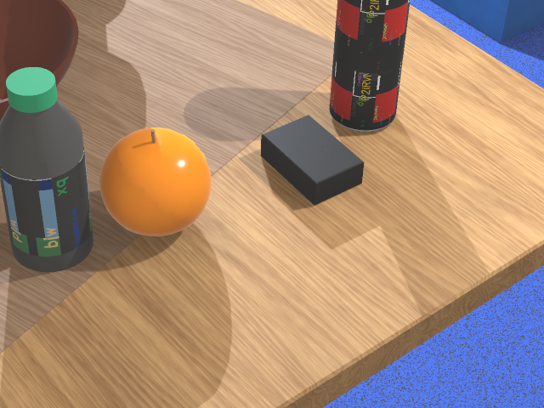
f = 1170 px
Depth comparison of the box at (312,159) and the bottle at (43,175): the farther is the box.
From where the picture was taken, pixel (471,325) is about 168.5 cm away.
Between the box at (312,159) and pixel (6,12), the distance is 30.4 cm.
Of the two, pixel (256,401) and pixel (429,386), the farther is pixel (429,386).
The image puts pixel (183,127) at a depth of 91.1 cm.
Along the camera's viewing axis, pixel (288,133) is 87.4 cm out.
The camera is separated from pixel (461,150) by 89.9 cm.
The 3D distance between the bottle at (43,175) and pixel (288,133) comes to 21.3 cm.
